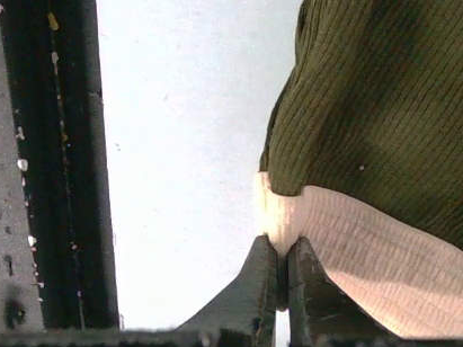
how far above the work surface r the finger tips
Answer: 19 millimetres
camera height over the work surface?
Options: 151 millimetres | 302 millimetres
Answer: 151 millimetres
